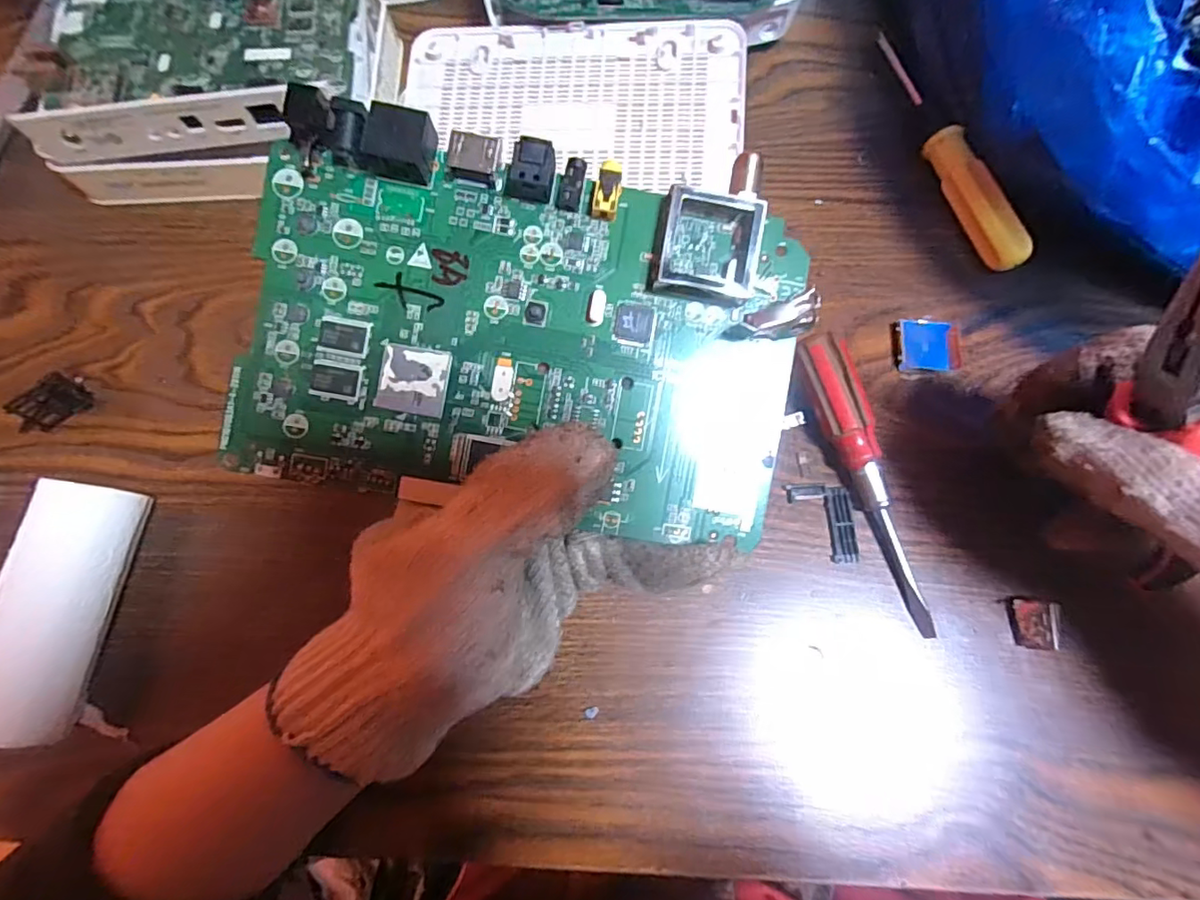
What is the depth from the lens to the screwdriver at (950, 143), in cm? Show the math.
Opposite edges: (877, 32), (1018, 267)
Physical span parallel to the image plane: about 14.7 cm
Span in pixels = sqrt((1018 - 877)^2 + (267 - 32)^2) = 274 px
Focal length: about 550 px
Depth = focal length * physical span / span in pixels = 550 * 14.7 / 274 = 29.5 cm
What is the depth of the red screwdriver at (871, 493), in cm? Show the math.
Opposite edges: (815, 336), (928, 639)
Physical span parallel to the image plane: about 14.7 cm
Span in pixels = sqrt((928 - 815)^2 + (639 - 336)^2) = 323 px
Depth = focal length * physical span / span in pixels = 550 * 14.7 / 323 = 25.0 cm
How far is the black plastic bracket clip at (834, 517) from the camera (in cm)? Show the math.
Opposite edges: (799, 484), (857, 561)
Physical span parallel to the image plane: about 4.5 cm
Span in pixels = sqrt((857 - 799)^2 + (561 - 484)^2) = 96 px
Depth = focal length * physical span / span in pixels = 550 * 4.5 / 96 = 25.8 cm
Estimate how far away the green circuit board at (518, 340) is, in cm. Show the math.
Opposite edges: (254, 253), (793, 363)
Physical span parallel to the image plane: about 16.1 cm
Span in pixels = sqrt((793 - 254)^2 + (363 - 253)^2) = 550 px
Depth = focal length * physical span / span in pixels = 550 * 16.1 / 550 = 16.1 cm
